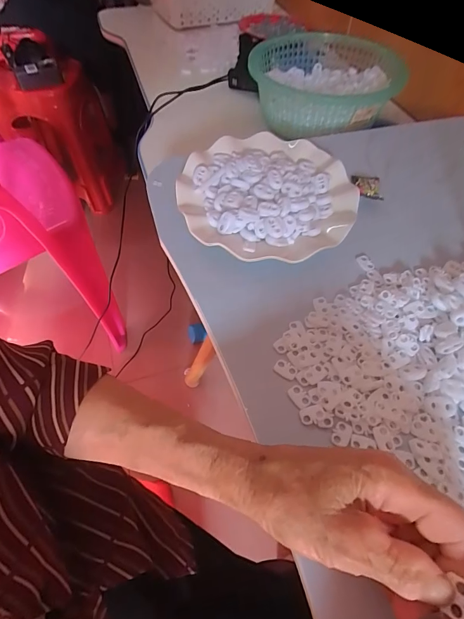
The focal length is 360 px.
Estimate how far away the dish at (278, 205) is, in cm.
36.2
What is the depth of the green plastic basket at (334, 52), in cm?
54.4
